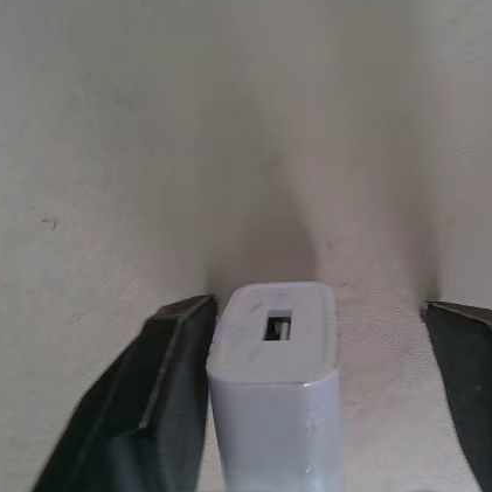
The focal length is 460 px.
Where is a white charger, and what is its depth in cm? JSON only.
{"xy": [272, 373], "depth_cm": 7.6}
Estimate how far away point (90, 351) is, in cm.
11.5
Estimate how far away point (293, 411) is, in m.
0.076
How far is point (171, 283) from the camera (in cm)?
10.7
